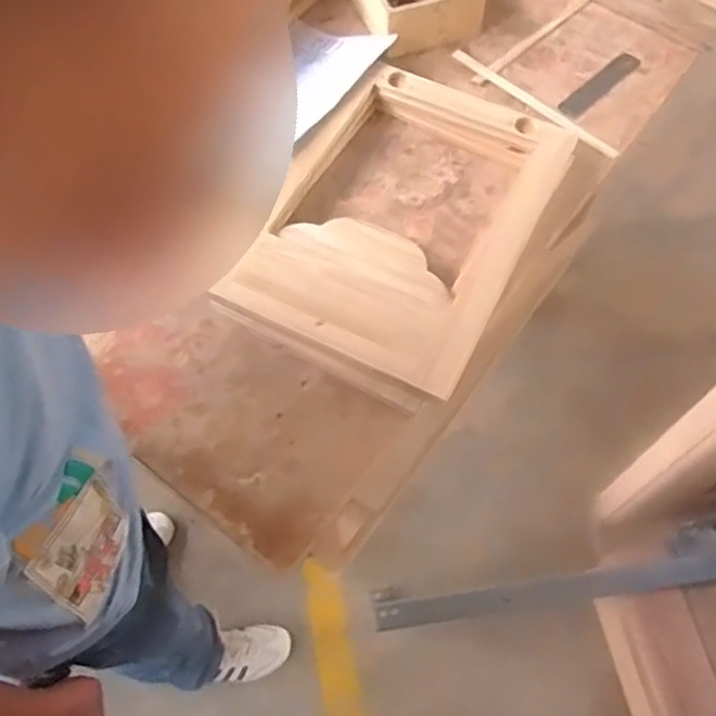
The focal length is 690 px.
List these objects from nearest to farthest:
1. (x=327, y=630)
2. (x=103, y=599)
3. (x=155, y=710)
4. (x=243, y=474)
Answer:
(x=103, y=599)
(x=243, y=474)
(x=155, y=710)
(x=327, y=630)

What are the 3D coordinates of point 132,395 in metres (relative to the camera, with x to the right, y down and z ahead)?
(-0.275, 0.046, 0.840)

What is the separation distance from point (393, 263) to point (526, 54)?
0.491 metres

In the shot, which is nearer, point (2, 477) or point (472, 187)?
point (2, 477)

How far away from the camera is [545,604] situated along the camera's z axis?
4.280 feet

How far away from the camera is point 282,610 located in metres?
1.452

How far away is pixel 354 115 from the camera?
102.4cm

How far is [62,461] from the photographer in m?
0.531

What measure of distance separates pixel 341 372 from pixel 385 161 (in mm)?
373

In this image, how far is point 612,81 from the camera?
43.85 inches

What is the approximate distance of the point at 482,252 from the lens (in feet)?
3.093

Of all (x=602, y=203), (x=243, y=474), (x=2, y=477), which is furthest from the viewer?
(x=602, y=203)

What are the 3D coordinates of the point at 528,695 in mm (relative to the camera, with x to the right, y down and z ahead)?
(315, 622, 1264)

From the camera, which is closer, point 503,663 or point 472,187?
point 472,187

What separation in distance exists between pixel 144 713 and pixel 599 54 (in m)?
1.410

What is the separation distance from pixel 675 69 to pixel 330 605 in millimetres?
1185

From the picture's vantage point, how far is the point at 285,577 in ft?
4.779

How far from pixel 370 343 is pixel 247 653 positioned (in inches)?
33.03

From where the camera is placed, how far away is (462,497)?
1.719 metres

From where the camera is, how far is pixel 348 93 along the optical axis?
102.5 centimetres

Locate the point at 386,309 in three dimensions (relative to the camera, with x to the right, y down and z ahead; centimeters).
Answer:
(3.6, -6.1, 86.6)

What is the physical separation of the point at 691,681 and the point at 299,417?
500 millimetres

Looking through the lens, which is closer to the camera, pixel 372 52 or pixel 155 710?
pixel 372 52
